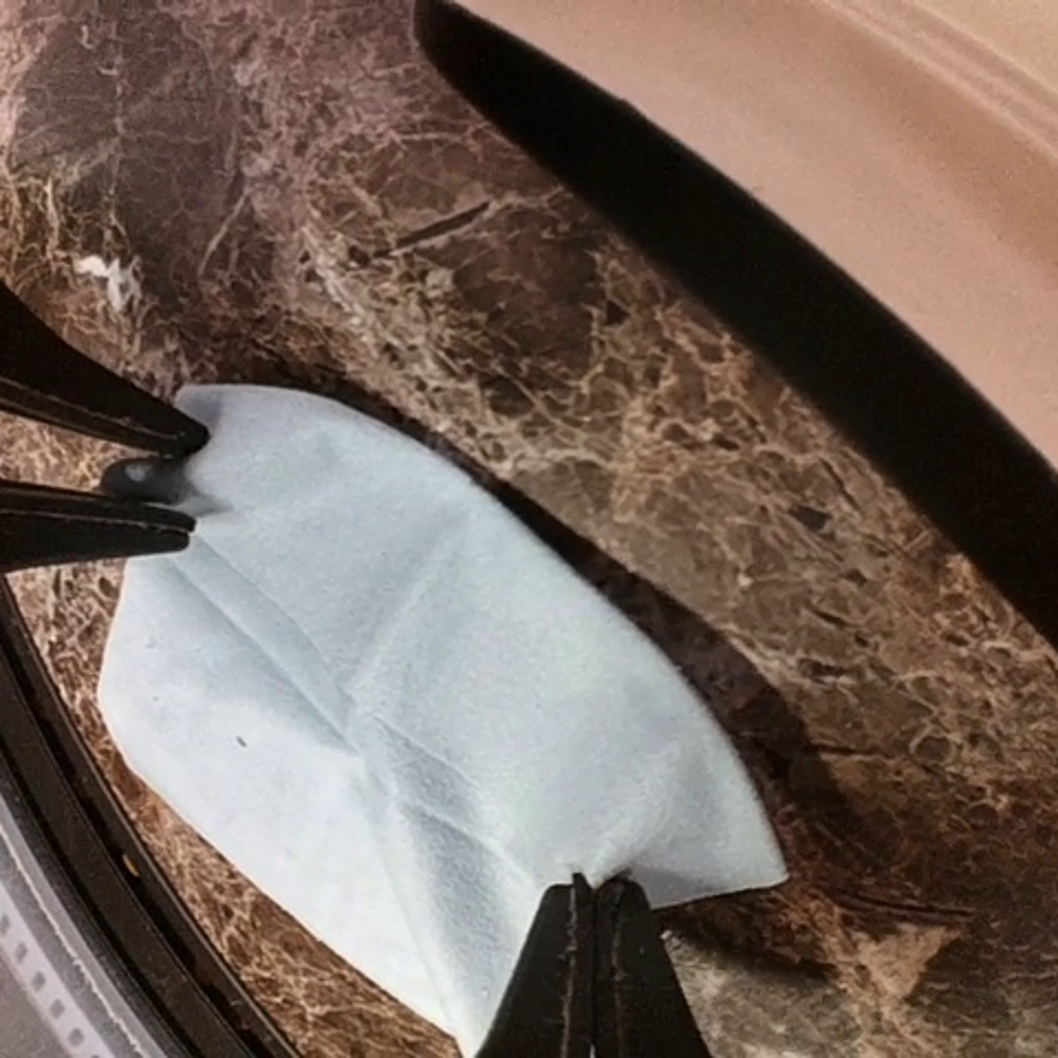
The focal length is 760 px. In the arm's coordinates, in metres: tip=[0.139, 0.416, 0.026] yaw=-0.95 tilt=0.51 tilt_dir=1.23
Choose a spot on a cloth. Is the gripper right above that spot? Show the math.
Cloth: at (369, 684)
Spot straight below the gripper: (620, 871)
Offset right in the image ≈ -0.042 m
Offset up in the image ≈ 0.026 m
Image right, in the arm's axes = (cos(yaw), sin(yaw)) = (cos(-0.95), sin(-0.95)) = (0.582, -0.813)
Image up, in the arm's axes = (-sin(yaw), cos(yaw)) = (0.813, 0.582)
Move = offset right × image right + offset up × image up = -0.042 × (0.582, -0.813) + 0.026 × (0.813, 0.582) = (-0.003, 0.049) m
Target = tip + move = (0.139, 0.416) + (-0.003, 0.049) = (0.136, 0.465) m
Distance to move = √((-0.003)² + 0.049²) = 0.049 m
Lined up (within 0.02 m)? 0.049 ≥ 0.02, so no
